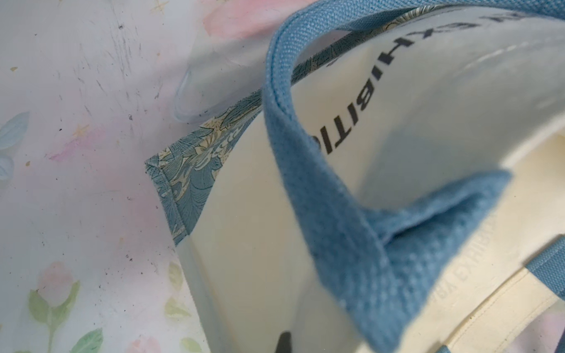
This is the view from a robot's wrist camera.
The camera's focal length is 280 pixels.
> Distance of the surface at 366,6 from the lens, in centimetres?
14.6 centimetres from the camera.
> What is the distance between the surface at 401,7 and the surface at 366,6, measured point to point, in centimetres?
Around 2.0 centimetres, point to point.
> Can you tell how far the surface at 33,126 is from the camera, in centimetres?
Estimated at 37.8 centimetres.
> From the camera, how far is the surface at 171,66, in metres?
The camera is 0.385 metres from the surface at 171,66.
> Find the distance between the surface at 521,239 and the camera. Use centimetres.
Estimated at 22.7 centimetres.
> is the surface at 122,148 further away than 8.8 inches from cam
Yes.
